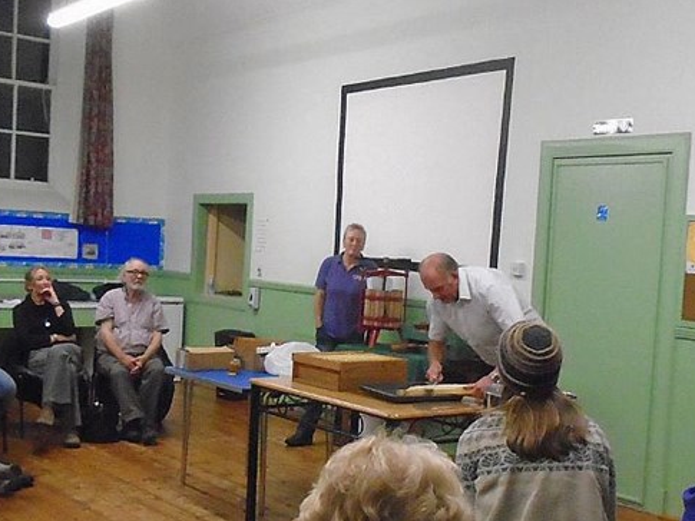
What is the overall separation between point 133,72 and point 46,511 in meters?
5.39

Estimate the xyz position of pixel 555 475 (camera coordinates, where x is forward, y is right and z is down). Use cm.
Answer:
(216, 50, 52)

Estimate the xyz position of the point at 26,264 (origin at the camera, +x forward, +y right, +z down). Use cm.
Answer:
(841, -289, 4)

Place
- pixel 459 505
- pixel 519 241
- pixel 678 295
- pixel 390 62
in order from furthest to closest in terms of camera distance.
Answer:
pixel 390 62
pixel 519 241
pixel 678 295
pixel 459 505

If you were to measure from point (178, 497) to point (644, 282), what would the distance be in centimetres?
284

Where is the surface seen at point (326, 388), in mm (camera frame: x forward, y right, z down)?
(4144, -96, 585)

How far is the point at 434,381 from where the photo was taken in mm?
4324

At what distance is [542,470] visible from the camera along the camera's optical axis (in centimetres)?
216

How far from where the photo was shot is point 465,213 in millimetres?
6175

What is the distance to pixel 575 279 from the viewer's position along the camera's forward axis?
5.41 m

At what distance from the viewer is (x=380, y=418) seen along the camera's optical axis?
3768mm

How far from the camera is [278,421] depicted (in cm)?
701

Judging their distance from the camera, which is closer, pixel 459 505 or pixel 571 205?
pixel 459 505

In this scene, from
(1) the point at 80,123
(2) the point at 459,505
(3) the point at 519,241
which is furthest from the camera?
(1) the point at 80,123

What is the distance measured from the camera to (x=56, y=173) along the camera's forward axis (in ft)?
28.5

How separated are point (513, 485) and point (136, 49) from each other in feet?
25.2

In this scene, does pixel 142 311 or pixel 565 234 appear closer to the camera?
pixel 565 234

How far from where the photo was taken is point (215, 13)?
870 cm

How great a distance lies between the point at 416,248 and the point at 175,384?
7.21 ft

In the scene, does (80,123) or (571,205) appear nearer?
(571,205)

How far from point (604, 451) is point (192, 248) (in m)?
7.11

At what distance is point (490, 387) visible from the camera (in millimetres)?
3809

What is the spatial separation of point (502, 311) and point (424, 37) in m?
2.63
